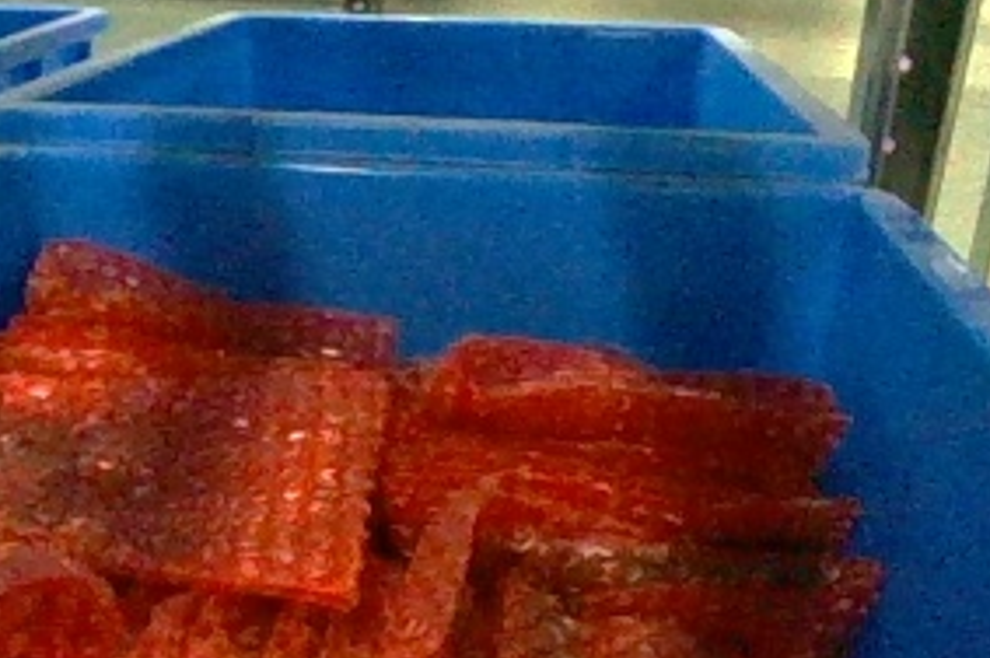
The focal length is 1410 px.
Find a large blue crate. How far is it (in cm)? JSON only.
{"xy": [348, 68], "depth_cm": 95.4}
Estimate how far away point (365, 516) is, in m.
0.41
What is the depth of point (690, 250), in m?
0.53
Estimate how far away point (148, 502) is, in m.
0.42
